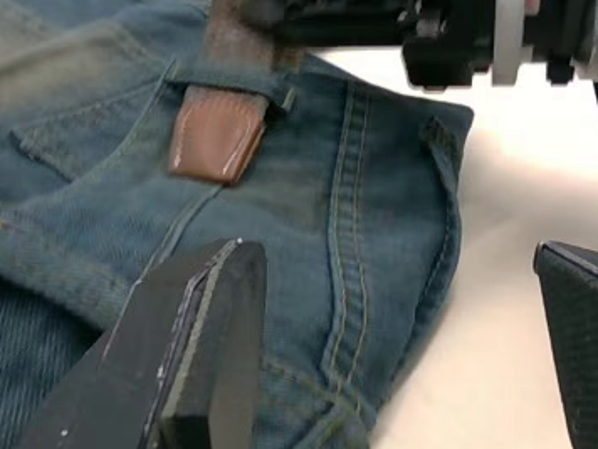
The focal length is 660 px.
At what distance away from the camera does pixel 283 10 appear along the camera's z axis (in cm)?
28.1

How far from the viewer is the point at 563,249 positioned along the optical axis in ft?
0.291

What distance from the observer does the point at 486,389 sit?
214 mm

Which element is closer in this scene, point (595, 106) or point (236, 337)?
point (236, 337)

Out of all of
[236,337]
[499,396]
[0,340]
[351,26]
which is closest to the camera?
[236,337]

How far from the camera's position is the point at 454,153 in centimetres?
28.9

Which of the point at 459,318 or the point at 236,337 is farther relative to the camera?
the point at 459,318

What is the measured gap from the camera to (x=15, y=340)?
0.163 m

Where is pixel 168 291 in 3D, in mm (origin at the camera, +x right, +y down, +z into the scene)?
(-14, 7, 74)

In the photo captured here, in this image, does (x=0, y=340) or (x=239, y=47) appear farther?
(x=239, y=47)

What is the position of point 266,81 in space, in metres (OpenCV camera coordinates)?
(-0.014, -0.059, 0.277)

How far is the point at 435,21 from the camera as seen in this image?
25.8 cm

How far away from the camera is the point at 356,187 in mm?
260

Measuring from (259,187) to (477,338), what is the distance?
0.098m

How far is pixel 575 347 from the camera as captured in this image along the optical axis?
8.2 centimetres

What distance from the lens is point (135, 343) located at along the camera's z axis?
67mm

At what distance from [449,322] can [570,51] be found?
0.122 meters

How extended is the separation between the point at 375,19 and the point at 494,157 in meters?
0.100

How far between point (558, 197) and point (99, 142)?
8.16 inches

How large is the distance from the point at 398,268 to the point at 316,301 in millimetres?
40

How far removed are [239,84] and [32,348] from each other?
0.477 feet

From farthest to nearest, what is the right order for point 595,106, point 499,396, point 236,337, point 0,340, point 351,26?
point 595,106 > point 351,26 > point 499,396 > point 0,340 > point 236,337

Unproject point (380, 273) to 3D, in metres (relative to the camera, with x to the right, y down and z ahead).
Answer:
(0.028, 0.017, 0.229)
